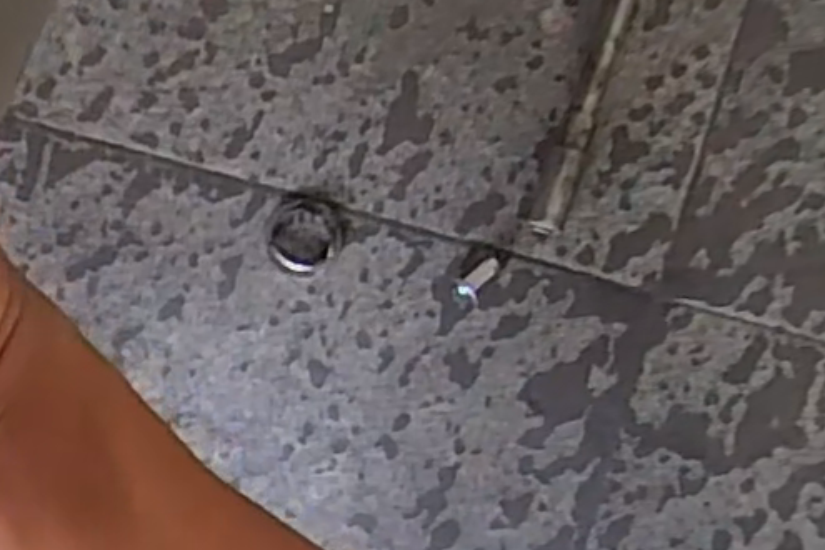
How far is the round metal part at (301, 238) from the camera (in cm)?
41.7
